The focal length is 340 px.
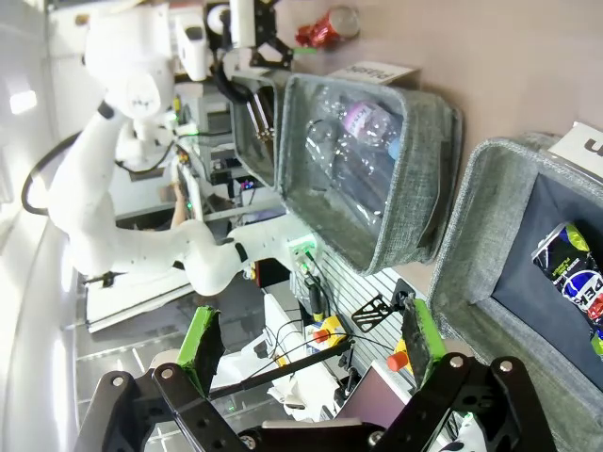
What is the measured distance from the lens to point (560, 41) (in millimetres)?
217

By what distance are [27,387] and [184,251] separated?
2.170 metres

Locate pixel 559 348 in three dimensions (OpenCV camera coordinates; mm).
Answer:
(279, 126, 284)

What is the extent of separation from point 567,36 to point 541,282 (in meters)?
0.250

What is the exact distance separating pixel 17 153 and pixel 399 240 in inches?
136.80

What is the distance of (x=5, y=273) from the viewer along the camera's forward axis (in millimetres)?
1897

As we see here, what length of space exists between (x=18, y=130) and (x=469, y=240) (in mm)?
3717

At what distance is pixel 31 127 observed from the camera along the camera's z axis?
274.2 cm

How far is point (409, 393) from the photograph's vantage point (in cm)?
72.7

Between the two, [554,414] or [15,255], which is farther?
[15,255]

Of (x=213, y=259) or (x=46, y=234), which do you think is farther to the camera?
(x=46, y=234)

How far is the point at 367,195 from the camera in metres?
0.538

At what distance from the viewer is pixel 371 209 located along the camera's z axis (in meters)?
0.533

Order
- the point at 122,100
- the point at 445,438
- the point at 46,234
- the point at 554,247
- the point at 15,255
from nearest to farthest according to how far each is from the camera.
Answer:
the point at 554,247, the point at 122,100, the point at 445,438, the point at 15,255, the point at 46,234

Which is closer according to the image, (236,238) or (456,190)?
(456,190)

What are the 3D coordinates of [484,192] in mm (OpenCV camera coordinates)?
(183, -41, 311)

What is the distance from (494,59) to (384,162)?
0.736 feet

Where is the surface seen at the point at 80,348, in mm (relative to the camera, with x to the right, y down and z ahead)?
(-2406, 1259, 3057)

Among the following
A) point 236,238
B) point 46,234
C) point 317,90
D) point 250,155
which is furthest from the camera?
point 46,234

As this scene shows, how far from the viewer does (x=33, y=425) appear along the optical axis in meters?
1.607

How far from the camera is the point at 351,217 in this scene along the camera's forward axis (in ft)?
1.802

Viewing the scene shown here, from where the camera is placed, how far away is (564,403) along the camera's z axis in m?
0.257

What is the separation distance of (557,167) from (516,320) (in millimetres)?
208
